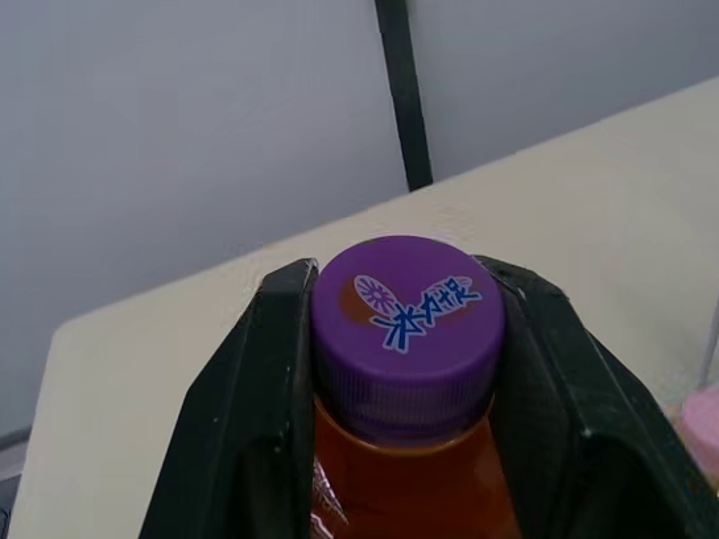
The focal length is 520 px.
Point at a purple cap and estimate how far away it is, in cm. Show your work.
Location: (406, 309)
Edges: (408, 236), (408, 444)
Size in the image = 444 − 236 = 208 px
Real size ≈ 3.2 cm
Depth = focal length × real size / size in the image = 520 × 3.2 / 208 = 8.0 cm
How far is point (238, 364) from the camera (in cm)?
6.4
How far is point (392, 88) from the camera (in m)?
0.731
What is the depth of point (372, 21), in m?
0.682
